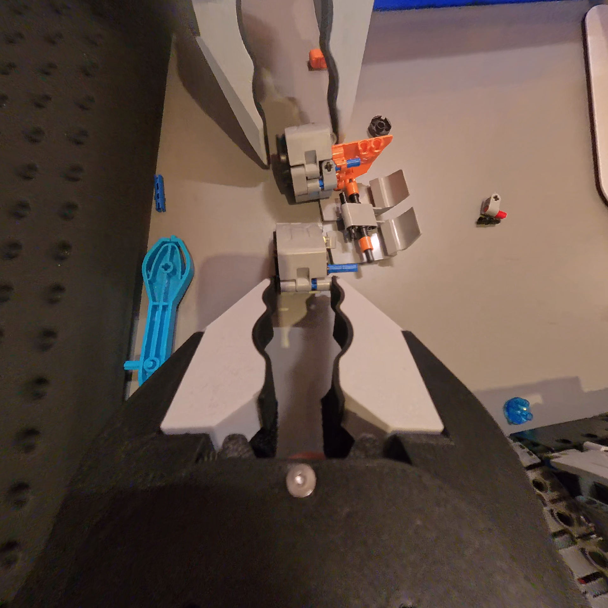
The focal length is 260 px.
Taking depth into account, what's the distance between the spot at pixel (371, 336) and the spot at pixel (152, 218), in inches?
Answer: 6.0
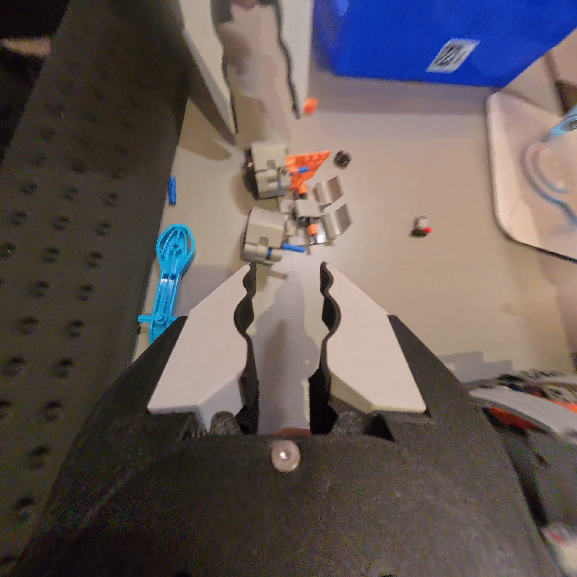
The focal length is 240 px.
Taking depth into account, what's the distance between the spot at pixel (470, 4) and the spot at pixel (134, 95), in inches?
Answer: 12.3
